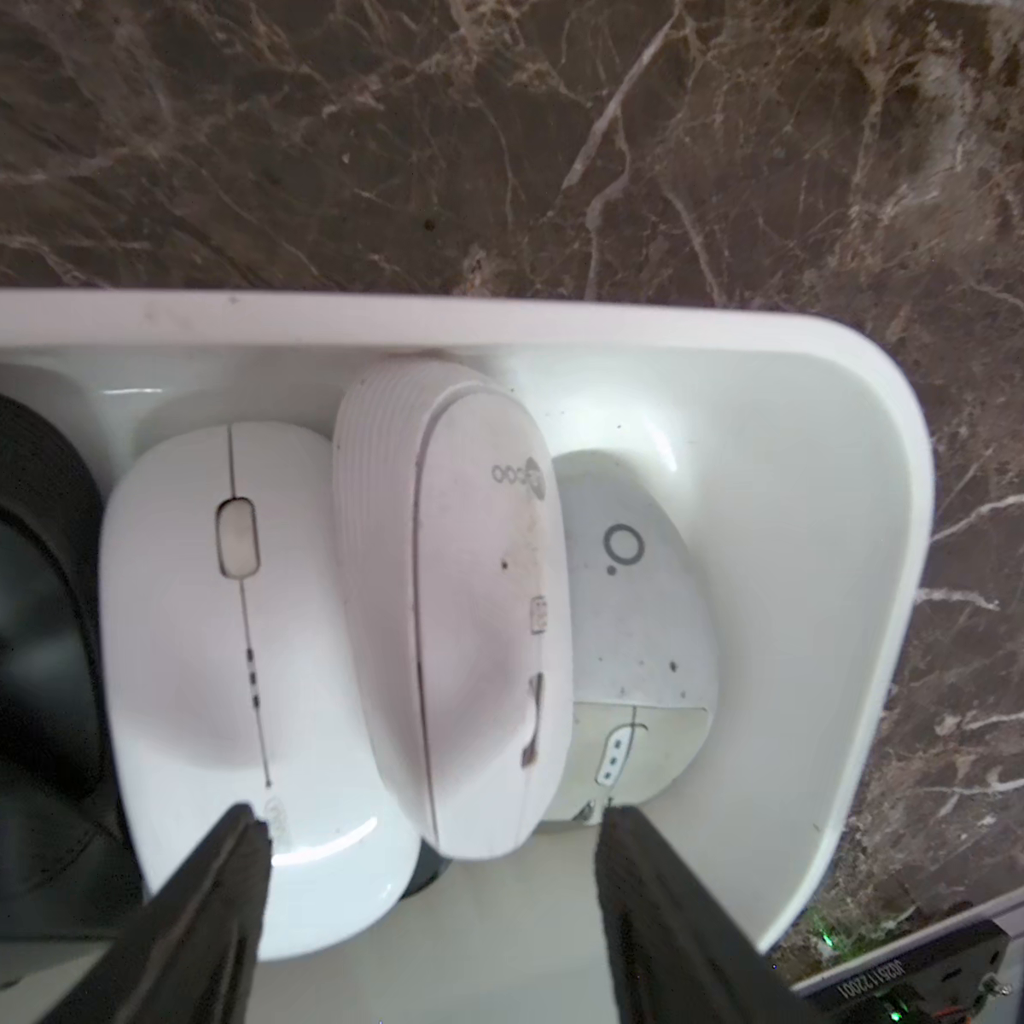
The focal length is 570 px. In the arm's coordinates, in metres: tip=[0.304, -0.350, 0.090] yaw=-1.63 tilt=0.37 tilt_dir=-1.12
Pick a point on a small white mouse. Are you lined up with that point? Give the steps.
Small white mouse: pixel (642, 620)
Where the gripper would land: (416, 789)
Gap right in the picture ~ 0.071 m
Gap up in the picture ~ 0.007 m
Picture right, in the arm's axes = (cos(yaw), sin(yaw)) = (cos(-1.63), sin(-1.63)) = (-0.059, -0.998)
Picture up, in the arm's axes = (-sin(yaw), cos(yaw)) = (0.998, -0.059)
Move = gap right * picture right + gap up * picture up = 0.071 * (-0.059, -0.998) + 0.007 * (0.998, -0.059) = (0.003, -0.071) m
New position = tip + move = (0.304, -0.350) + (0.003, -0.071) = (0.307, -0.421) m
Distance to move = sqrt(0.003**2 + (-0.071)**2) = 0.071 m
Lined up (within 0.02 m)? 0.071 >= 0.02, so no
